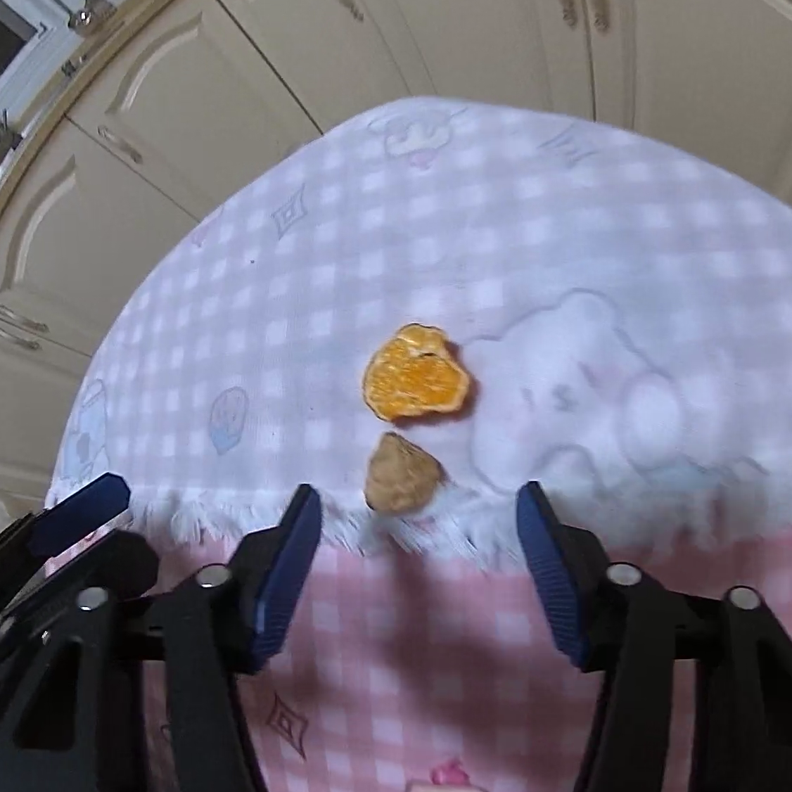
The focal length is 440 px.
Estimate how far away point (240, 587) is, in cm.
7.5
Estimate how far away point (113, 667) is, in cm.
4.8
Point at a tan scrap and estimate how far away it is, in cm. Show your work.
Pixel: (403, 473)
Edges: (377, 513), (420, 447)
Size in pixels = √((420 − 377)² + (513 − 447)²) = 79 px
Physical size ≈ 2.6 cm
Depth = focal length × physical size / size in pixels = 440 × 2.6 / 79 = 14.5 cm
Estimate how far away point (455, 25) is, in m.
0.539
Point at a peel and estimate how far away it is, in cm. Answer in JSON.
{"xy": [417, 383], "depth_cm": 15.1}
